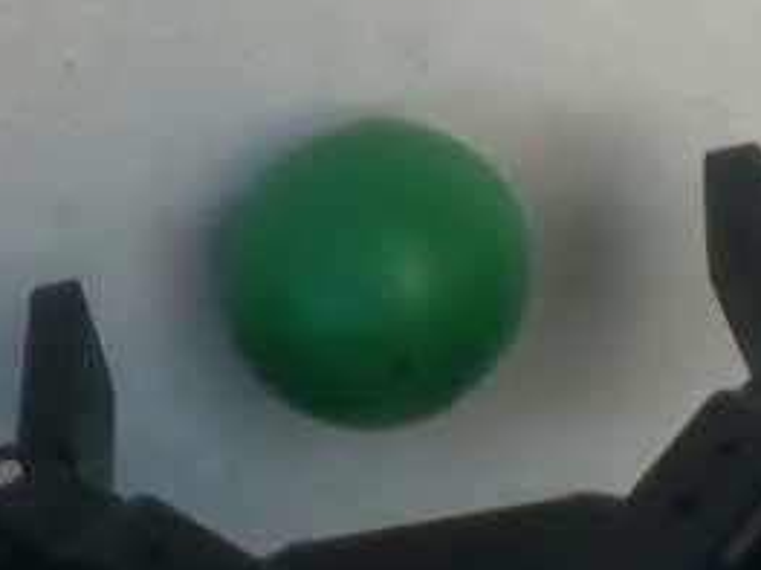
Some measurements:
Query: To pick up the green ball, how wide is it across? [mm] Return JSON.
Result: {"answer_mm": 41}
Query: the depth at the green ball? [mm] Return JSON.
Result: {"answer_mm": 231}
